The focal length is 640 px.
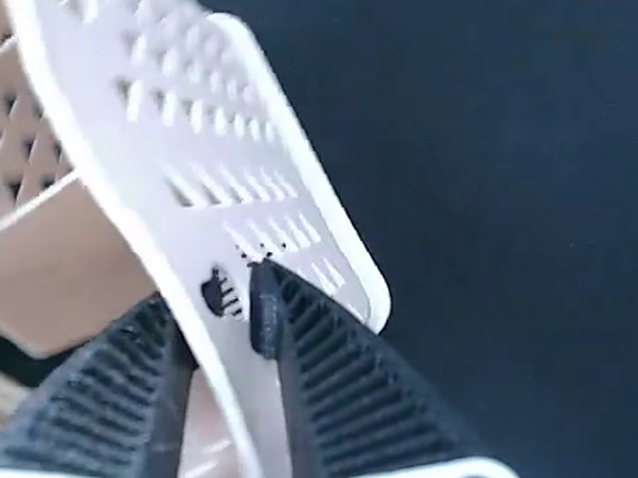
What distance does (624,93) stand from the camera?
0.308 metres

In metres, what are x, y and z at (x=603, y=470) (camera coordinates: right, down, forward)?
(0.121, 0.098, 0.288)

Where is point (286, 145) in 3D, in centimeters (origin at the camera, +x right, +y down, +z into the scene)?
(-1.4, -4.0, 27.2)

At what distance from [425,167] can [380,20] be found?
0.236ft

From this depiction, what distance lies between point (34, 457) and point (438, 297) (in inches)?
8.65

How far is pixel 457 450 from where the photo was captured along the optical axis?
0.088 m

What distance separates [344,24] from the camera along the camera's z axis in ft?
0.951

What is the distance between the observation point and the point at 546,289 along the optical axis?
11.49 inches

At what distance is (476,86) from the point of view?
297 millimetres

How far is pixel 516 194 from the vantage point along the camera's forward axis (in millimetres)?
294

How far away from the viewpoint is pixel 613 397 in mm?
292

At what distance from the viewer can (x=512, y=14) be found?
303 mm

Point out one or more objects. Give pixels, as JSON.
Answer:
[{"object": "basket", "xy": [187, 110]}]

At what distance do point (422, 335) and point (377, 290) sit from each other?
28mm

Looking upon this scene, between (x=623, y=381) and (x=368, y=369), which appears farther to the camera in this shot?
(x=623, y=381)

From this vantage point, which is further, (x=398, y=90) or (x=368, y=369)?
(x=398, y=90)

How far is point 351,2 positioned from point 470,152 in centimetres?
8.8
